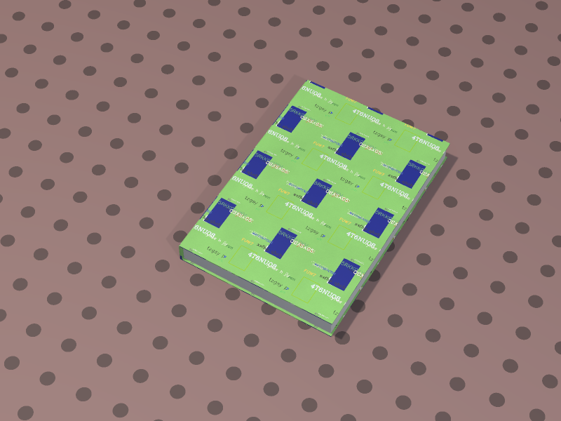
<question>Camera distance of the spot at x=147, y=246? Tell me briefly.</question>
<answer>Close to 94.6 centimetres.</answer>
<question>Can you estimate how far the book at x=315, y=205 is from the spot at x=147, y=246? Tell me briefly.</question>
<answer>Best guess: 13.5 centimetres.</answer>
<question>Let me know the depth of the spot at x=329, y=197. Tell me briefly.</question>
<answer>The depth is 95.0 centimetres.</answer>
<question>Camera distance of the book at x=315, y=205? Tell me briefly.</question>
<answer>I'd estimate 94.6 centimetres.</answer>
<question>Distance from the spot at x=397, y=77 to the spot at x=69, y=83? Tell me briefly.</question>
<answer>Just about 28.4 centimetres.</answer>
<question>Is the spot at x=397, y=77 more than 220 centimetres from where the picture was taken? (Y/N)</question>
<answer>N</answer>
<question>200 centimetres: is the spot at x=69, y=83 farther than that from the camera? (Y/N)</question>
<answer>N</answer>
